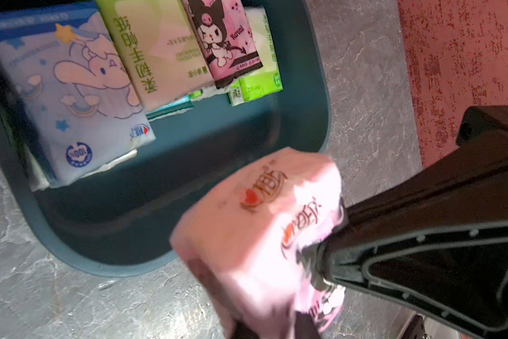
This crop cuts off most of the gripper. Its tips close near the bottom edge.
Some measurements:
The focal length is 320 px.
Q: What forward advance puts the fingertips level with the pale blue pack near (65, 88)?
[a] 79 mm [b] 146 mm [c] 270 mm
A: [a] 79 mm
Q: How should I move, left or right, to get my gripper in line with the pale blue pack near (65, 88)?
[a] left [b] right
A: [a] left
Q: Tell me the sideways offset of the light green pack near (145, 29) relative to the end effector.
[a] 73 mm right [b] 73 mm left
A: [b] 73 mm left
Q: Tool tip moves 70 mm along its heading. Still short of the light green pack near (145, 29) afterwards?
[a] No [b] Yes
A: [b] Yes
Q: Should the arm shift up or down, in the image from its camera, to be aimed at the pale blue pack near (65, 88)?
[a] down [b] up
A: [b] up
